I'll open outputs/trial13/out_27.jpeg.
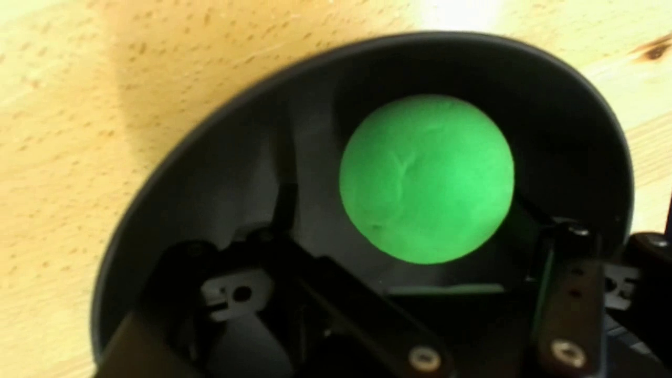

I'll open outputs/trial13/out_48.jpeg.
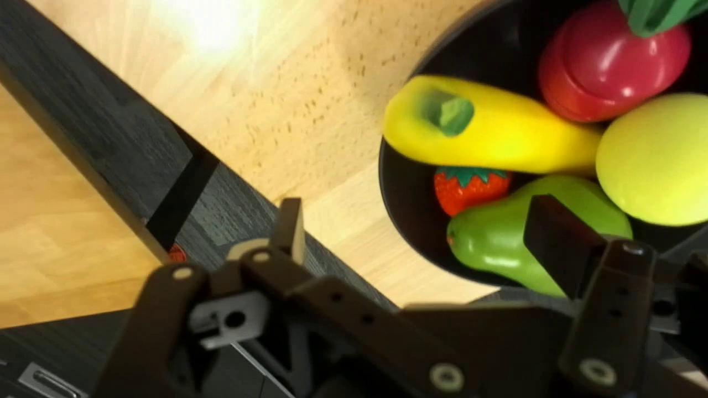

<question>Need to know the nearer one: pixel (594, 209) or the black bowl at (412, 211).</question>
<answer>Pixel (594, 209) is closer.</answer>
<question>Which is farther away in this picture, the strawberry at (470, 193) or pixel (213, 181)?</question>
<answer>Pixel (213, 181), I'd say.</answer>
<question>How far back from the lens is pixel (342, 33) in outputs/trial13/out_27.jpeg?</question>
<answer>About 0.142 metres from the camera.</answer>
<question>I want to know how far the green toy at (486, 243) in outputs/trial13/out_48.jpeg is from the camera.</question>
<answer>I'd say 0.204 metres.</answer>
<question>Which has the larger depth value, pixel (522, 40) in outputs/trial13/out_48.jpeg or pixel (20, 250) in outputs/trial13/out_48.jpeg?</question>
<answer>Pixel (20, 250) in outputs/trial13/out_48.jpeg is farther.</answer>
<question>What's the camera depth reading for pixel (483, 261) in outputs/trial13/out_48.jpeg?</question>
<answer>It's about 0.207 metres away.</answer>
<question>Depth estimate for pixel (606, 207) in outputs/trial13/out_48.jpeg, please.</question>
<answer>Its depth is about 0.198 metres.</answer>
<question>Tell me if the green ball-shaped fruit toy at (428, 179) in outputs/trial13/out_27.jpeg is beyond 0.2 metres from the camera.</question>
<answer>No.</answer>
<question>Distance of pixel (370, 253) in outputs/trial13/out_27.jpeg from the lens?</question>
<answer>Close to 0.193 metres.</answer>
